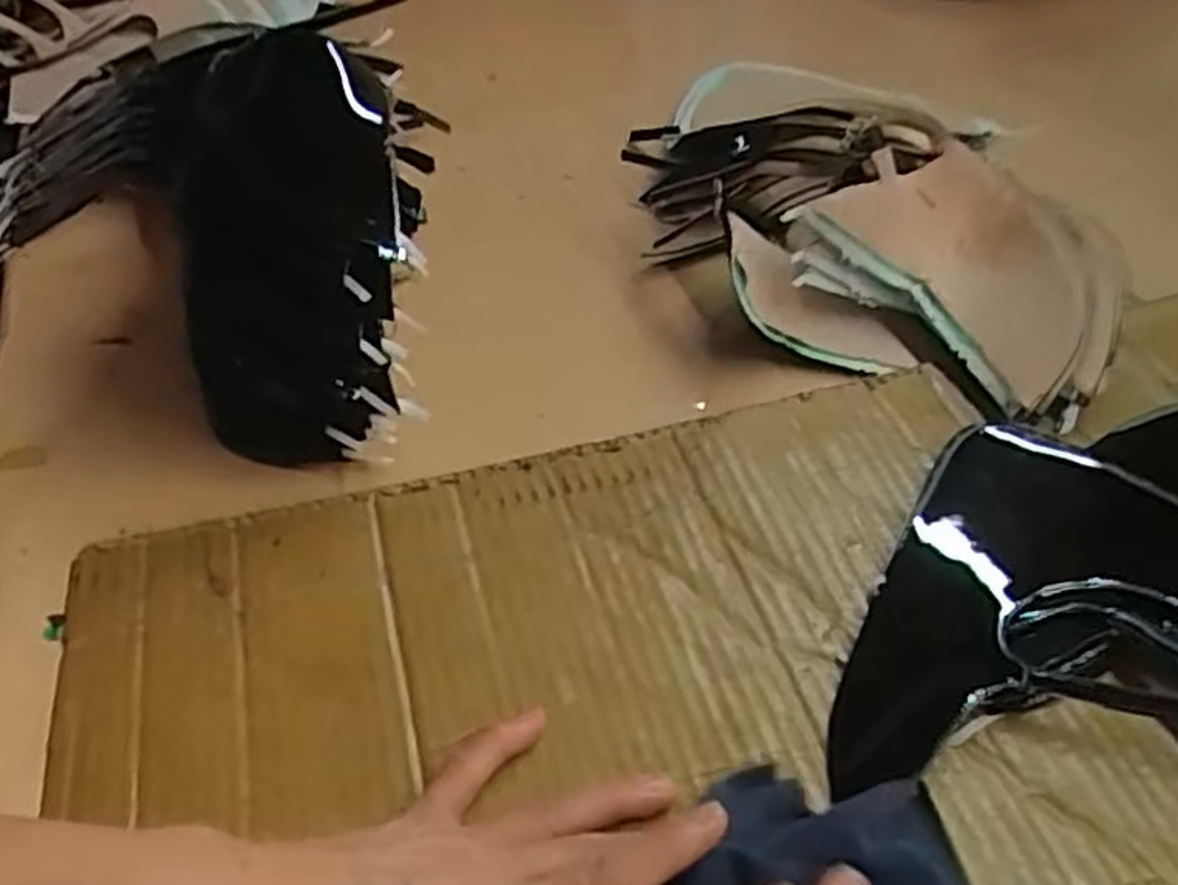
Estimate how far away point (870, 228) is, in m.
0.463
